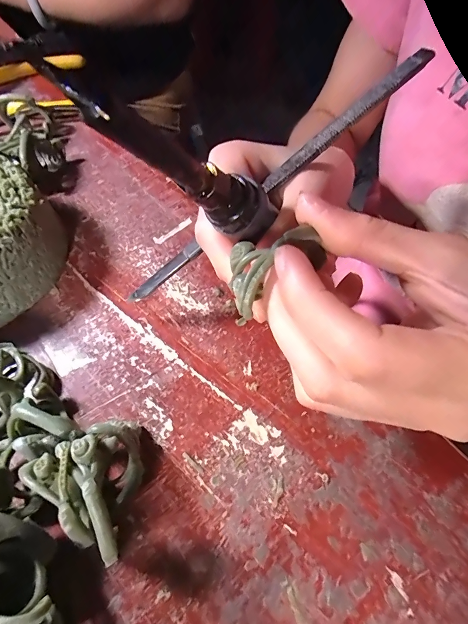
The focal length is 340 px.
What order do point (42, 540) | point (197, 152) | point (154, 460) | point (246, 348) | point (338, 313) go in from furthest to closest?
point (197, 152) > point (246, 348) > point (154, 460) > point (42, 540) > point (338, 313)

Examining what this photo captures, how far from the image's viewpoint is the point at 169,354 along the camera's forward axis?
0.582ft

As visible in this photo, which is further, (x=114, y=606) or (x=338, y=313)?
(x=114, y=606)

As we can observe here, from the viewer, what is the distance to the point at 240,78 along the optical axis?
59.79 inches

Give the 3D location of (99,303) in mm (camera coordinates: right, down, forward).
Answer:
(-75, -4, 191)

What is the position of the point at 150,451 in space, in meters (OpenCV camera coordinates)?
(-0.037, 0.062, 0.153)

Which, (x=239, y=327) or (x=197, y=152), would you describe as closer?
(x=239, y=327)

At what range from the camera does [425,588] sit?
0.430 ft

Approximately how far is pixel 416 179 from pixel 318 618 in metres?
0.218

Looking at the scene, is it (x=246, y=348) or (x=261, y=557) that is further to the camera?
(x=246, y=348)

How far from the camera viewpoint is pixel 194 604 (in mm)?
127

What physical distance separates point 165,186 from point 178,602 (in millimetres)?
228

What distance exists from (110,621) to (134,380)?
9.0cm

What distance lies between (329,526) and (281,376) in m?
0.066

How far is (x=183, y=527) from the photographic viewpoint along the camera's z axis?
0.139 meters

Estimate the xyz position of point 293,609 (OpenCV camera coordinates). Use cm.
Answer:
(2.2, 11.0, 12.7)

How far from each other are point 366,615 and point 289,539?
0.116 feet

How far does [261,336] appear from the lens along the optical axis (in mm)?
184

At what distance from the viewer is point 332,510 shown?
0.471 ft

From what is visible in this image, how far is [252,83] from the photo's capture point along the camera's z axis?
150.1cm

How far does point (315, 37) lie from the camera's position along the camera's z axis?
1.489 meters

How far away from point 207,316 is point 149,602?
0.123 metres

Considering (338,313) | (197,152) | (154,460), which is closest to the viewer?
(338,313)
